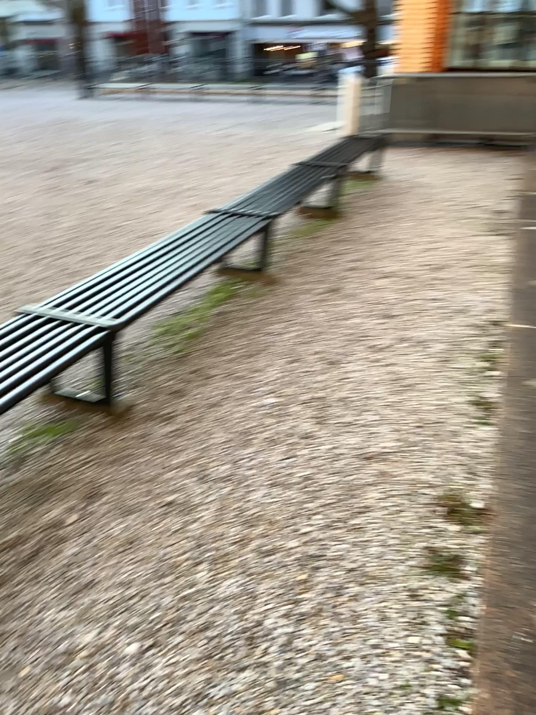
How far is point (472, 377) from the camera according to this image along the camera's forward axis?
3131 mm

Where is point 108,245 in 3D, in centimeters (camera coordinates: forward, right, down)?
(487, -130, -86)

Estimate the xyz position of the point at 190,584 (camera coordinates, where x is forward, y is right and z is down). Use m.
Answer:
(1.92, -0.25, 0.76)

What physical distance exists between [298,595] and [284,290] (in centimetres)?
264

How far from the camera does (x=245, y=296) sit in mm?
4156

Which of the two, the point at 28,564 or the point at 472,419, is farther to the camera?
the point at 472,419

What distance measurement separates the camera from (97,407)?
289cm

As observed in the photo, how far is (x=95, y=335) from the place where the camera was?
2584 millimetres

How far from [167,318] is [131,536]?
1.95 meters

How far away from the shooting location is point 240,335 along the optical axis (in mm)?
3600

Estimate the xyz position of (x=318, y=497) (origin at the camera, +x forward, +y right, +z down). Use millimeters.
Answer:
(2307, 201, 575)

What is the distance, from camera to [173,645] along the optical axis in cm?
173

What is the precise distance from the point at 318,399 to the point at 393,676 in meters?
1.44

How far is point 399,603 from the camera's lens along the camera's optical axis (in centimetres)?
187

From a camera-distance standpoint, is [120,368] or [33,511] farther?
[120,368]

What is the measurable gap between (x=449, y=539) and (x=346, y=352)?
4.76 ft

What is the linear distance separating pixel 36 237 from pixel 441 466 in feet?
12.9

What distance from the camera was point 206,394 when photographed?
2994mm

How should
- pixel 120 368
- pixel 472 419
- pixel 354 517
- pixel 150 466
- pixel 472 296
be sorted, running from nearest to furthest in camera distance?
1. pixel 354 517
2. pixel 150 466
3. pixel 472 419
4. pixel 120 368
5. pixel 472 296

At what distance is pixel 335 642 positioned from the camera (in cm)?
174

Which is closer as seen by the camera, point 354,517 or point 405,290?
point 354,517

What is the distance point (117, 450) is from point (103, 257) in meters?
2.53

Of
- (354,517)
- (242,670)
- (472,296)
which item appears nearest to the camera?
(242,670)
